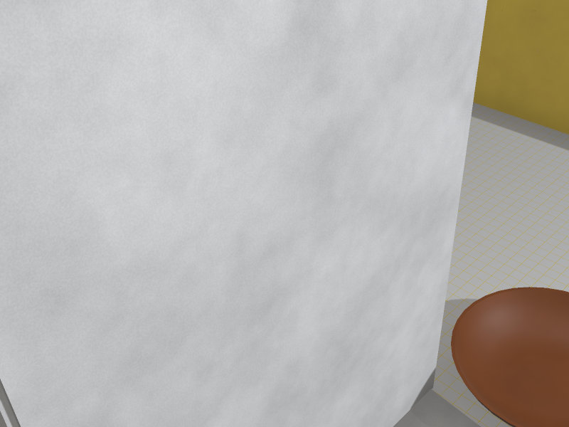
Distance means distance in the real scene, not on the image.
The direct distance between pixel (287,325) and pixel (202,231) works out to 4.1 inches.
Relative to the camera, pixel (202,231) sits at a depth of 11.3 inches.
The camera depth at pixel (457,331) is 23.1 inches.
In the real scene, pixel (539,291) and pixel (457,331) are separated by 3.9 inches, point to point.
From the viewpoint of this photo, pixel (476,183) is 33.1 inches away.
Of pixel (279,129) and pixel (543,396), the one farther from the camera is pixel (543,396).
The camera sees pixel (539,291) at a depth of 24.6 inches.
